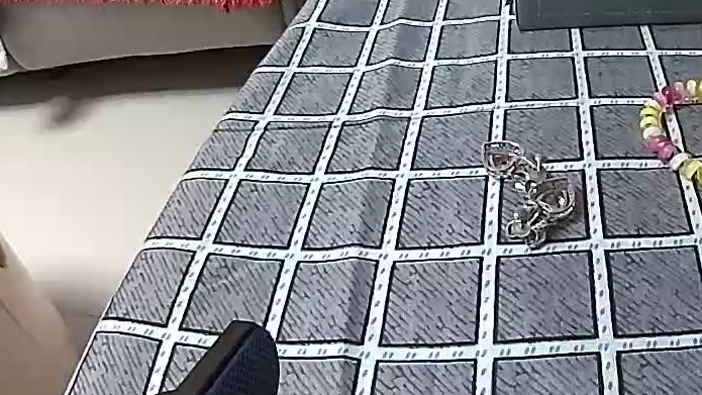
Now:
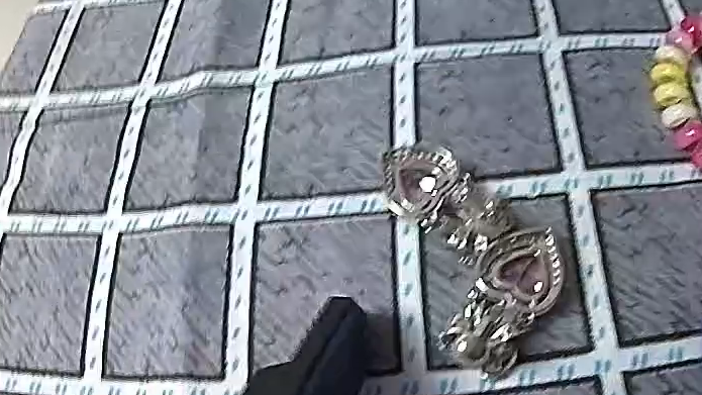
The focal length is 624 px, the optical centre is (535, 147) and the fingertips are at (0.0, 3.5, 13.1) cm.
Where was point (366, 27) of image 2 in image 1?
[477, 93]
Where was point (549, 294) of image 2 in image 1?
[567, 209]
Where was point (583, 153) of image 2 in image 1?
[595, 152]
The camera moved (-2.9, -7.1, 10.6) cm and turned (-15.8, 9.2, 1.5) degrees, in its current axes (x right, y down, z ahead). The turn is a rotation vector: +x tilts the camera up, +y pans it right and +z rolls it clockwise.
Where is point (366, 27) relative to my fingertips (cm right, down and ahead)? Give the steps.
In image 1: (477, 93)
Lens distortion: small
With the camera's turn undone = (477, 93) rotated by (15.8, -9.2, -1.5) degrees = (361, -91)
Disparity in y = -91 - 27 = -118 px
Pixels from centre = -91 - 147 = -238 px
Depth = (focal length * move down - pixels from centre * move ahead) / disparity = (624 * (-7.1) - (-238) * 10.6) / (-118) = (-4430.4 - (-2522.8)) / (-118) = -1907.6 / (-118) = 16.2 cm
Right of the camera ≈ -4.6 cm
Down from the camera ≈ -3.2 cm
From the fingertips = (right, down, depth) - fingertips = (-4.6, -3.2, 16.2) - (0.0, 3.5, 13.1) = (-4.6, -6.7, 3.1) cm
Between the fingers? no
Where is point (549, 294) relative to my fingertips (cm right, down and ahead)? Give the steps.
In image 1: (567, 209)
Lens distortion: small
With the camera's turn undone = (567, 209) rotated by (15.8, -9.2, -1.5) degrees = (465, 36)
Disparity in y = 36 - 294 = -258 px
Pixels from centre = 36 - 147 = -111 px
Depth = (focal length * move down - pixels from centre * move ahead) / disparity = (624 * (-7.1) - (-111) * 10.6) / (-258) = (-4430.4 - (-1176.6)) / (-258) = -3253.8 / (-258) = 12.6 cm
Right of the camera = (x - centre x) * depth / focal length = (549 - 535) * 12.6 / 624 = 0.3 cm
Down from the camera = (y - centre y) * depth / focal length = (294 - 147) * 12.6 / 624 = 3.0 cm
From the fingertips = (right, down, depth) - fingertips = (0.3, 3.0, 12.6) - (0.0, 3.5, 13.1) = (0.3, -0.5, -0.5) cm
Between the fingers? yes
